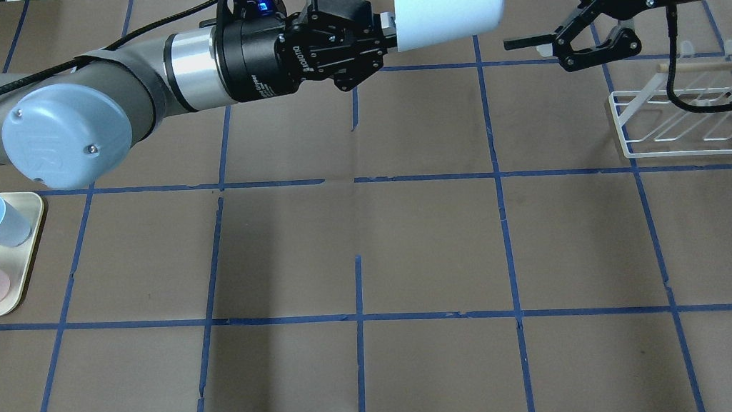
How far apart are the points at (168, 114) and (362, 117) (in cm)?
50.2
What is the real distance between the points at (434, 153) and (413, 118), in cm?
8.3
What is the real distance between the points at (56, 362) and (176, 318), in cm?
19.1
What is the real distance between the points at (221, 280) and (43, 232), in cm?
33.5
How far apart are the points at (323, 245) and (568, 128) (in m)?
0.491
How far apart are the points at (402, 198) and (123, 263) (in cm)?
48.5
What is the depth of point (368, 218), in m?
0.854
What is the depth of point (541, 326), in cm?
76.6
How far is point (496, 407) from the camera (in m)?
0.720
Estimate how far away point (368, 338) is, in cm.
77.0
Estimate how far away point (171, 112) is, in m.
0.479
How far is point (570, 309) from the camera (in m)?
0.772
